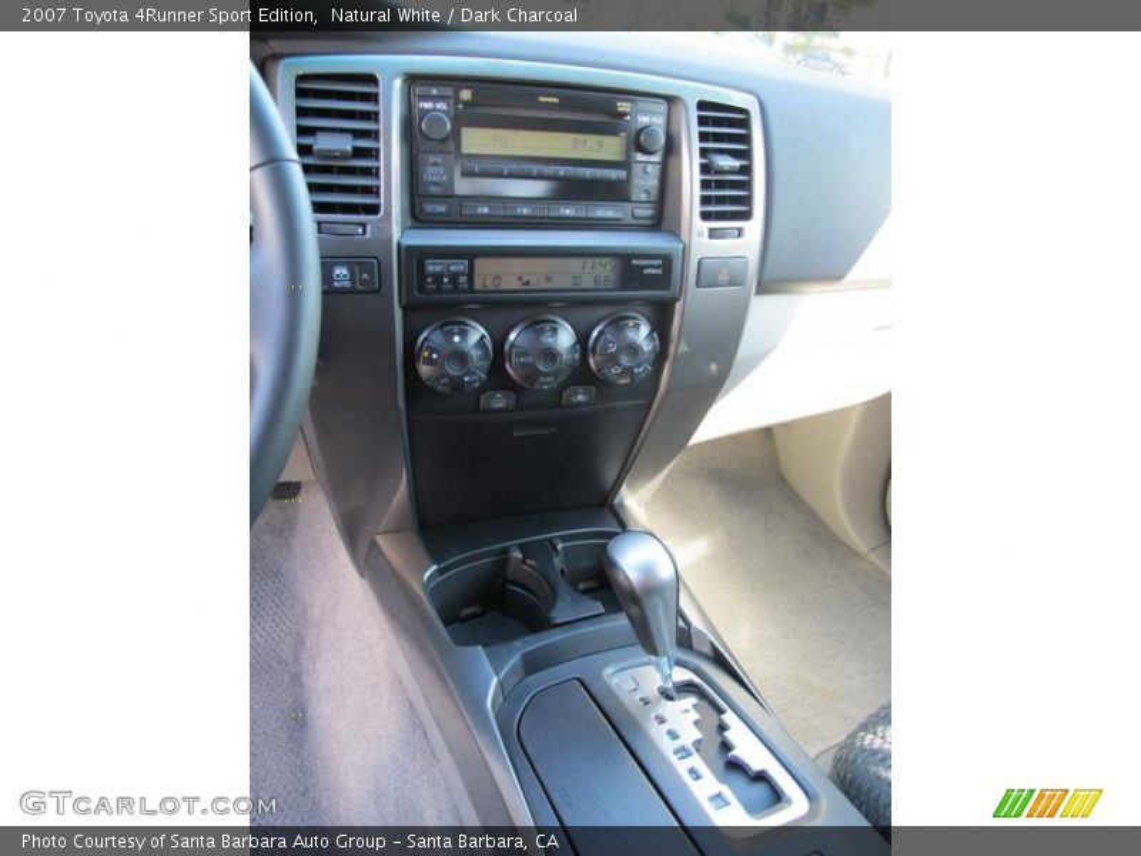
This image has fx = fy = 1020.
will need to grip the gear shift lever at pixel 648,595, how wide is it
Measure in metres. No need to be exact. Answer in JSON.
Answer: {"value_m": 0.05}
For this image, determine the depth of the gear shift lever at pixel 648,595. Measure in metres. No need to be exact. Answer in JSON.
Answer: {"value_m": 0.78}
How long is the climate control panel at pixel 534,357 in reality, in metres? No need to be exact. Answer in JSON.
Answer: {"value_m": 0.21}
